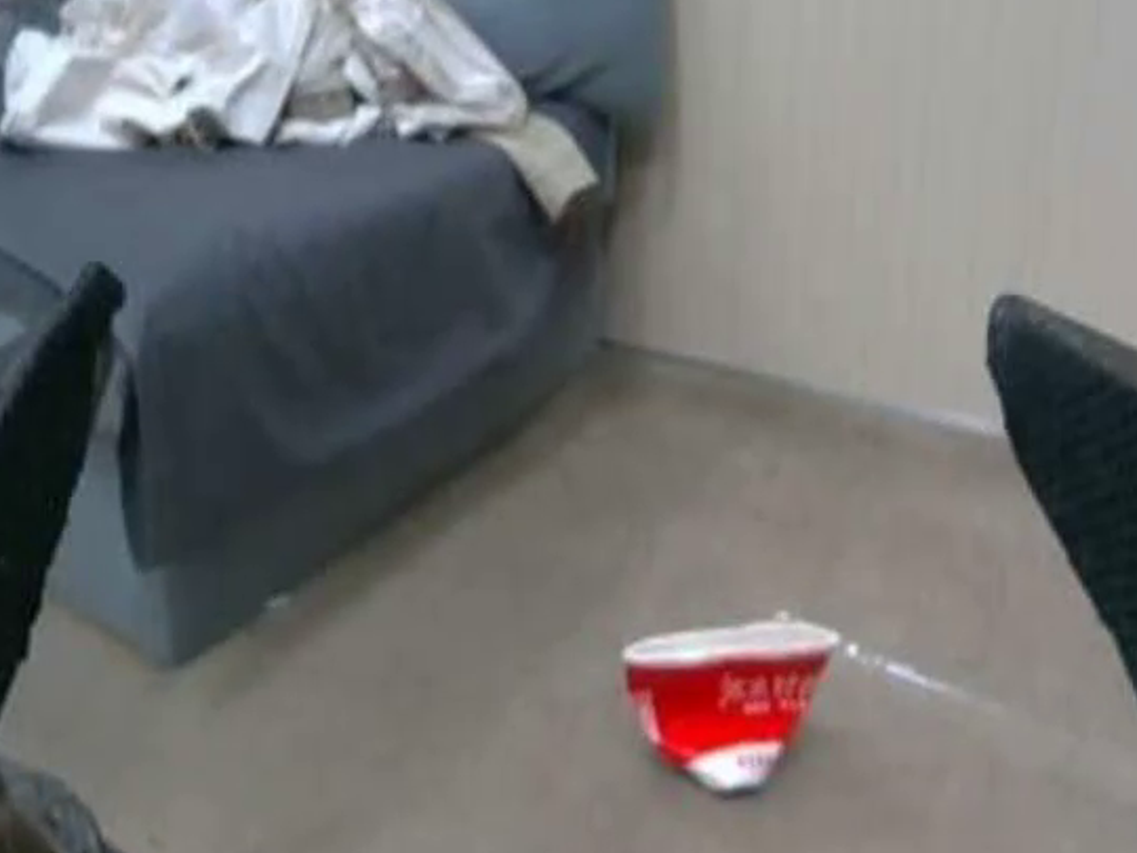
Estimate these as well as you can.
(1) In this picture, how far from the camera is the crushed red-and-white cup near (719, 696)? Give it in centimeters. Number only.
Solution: 73.3
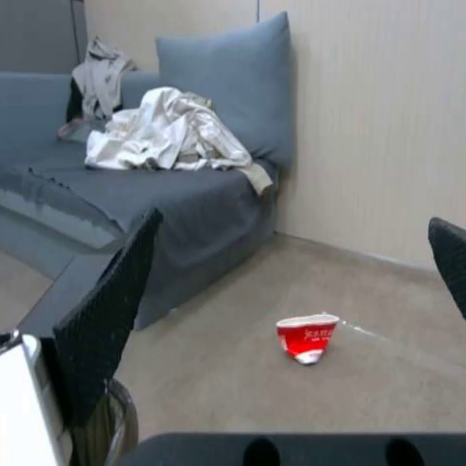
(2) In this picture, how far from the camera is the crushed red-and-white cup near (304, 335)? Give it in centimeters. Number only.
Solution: 76.6
